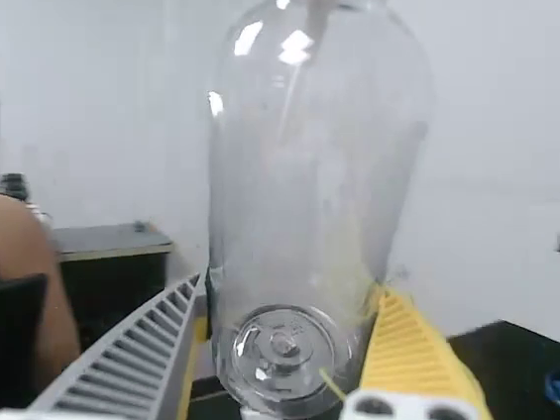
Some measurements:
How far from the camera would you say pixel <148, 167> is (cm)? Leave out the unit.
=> 194.4
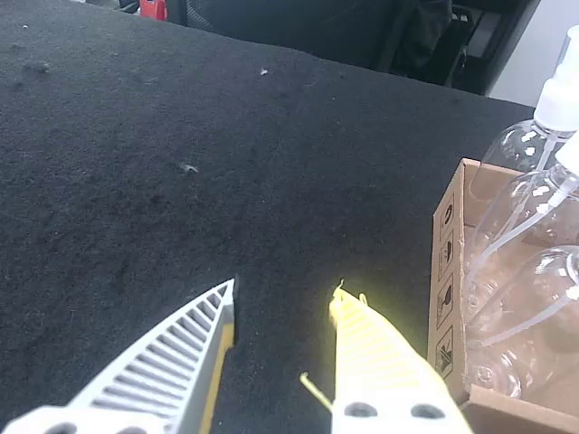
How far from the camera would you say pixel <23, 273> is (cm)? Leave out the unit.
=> 24.1
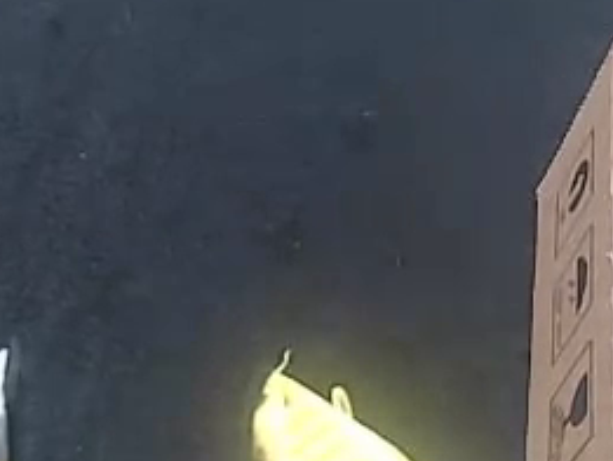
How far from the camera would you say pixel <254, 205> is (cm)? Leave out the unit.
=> 28.7
